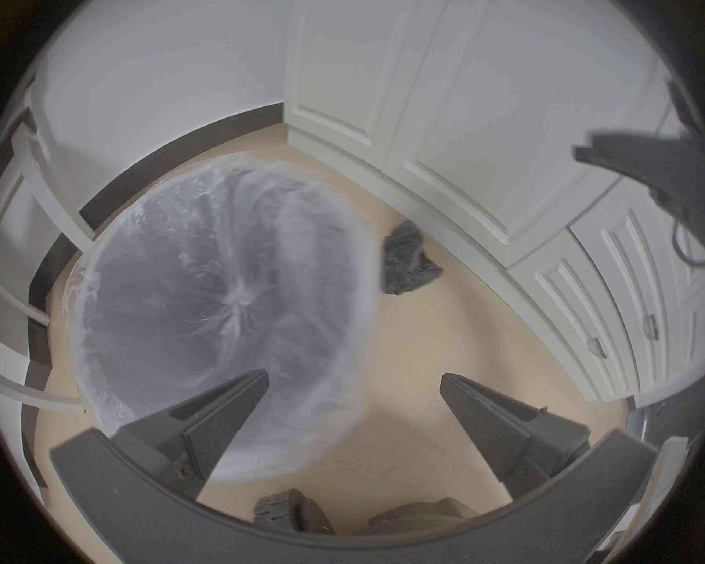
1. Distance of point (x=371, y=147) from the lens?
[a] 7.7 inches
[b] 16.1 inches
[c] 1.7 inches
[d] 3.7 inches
b
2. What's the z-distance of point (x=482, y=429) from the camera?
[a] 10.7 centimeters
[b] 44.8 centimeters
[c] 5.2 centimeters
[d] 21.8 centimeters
c
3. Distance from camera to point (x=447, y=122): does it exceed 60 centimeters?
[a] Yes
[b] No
b
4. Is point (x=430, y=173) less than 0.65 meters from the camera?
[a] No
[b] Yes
b
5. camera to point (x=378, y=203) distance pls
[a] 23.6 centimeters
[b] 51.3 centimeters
b
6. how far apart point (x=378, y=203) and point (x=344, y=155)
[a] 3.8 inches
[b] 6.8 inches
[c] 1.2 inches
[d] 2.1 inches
b
